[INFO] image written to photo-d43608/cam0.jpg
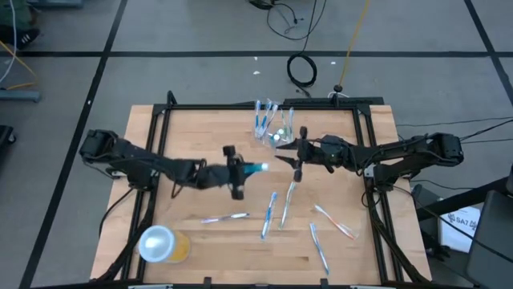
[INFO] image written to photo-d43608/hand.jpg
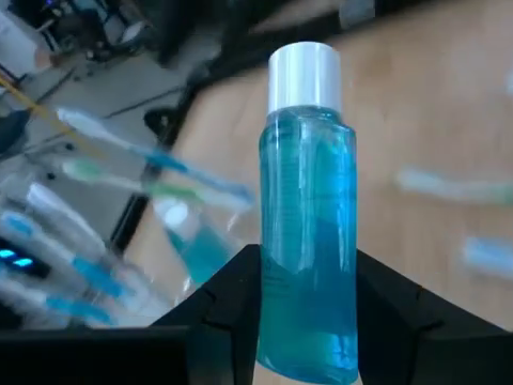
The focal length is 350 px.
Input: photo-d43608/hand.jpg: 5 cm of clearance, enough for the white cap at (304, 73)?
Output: yes
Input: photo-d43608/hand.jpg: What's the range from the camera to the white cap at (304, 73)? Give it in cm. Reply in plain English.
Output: It's roughly 9.3 cm from the lens.
